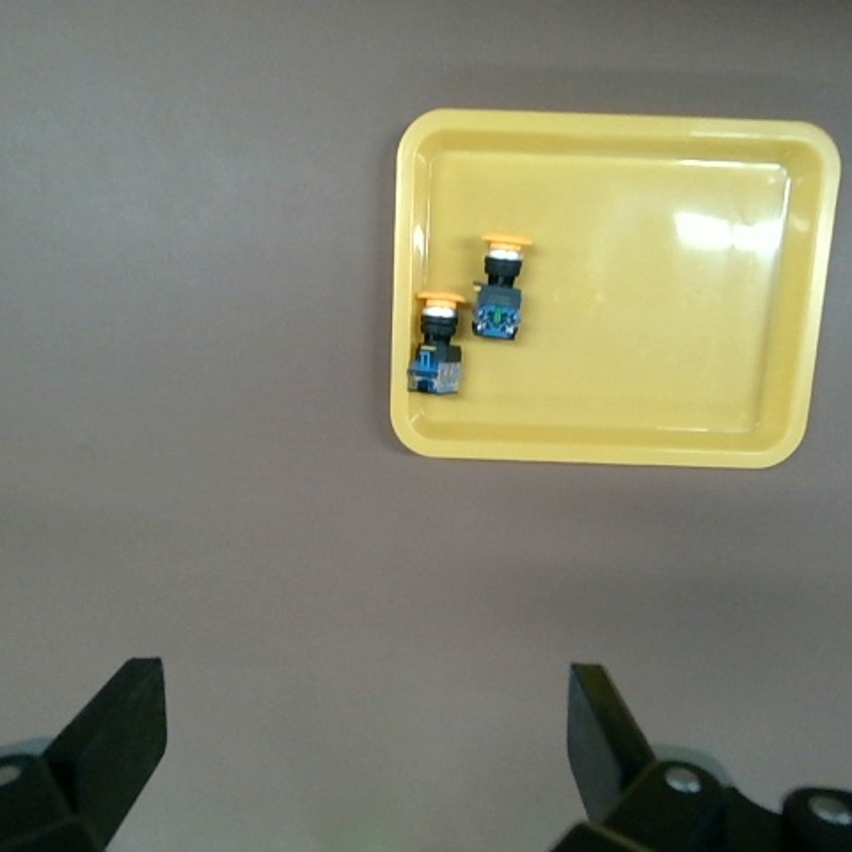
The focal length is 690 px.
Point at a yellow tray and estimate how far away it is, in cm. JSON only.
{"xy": [680, 355], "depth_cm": 56.4}
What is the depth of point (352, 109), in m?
0.534
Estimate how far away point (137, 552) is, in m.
0.601
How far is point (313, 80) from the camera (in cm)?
53.0
